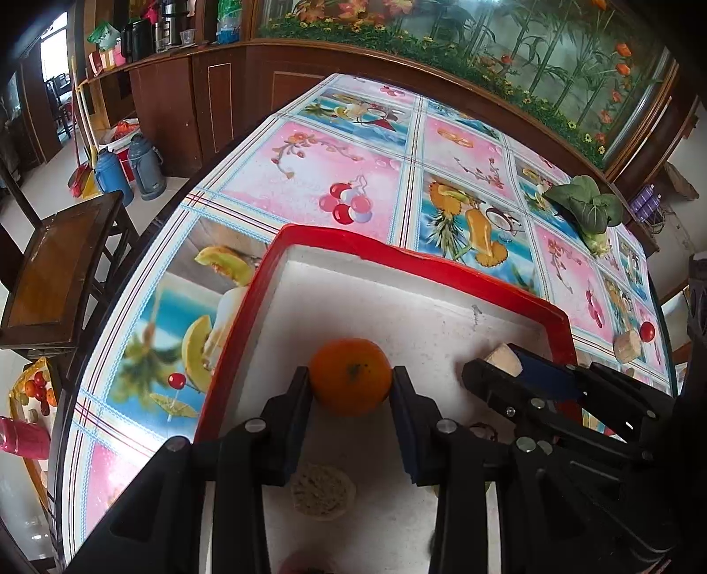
distant one of the spot at pixel (423,110), the spot at pixel (562,261) - The spot at pixel (423,110)
the spot at pixel (529,190) / the spot at pixel (239,236) distance - 0.356 m
the spot at pixel (281,381) camera depth - 0.122 m
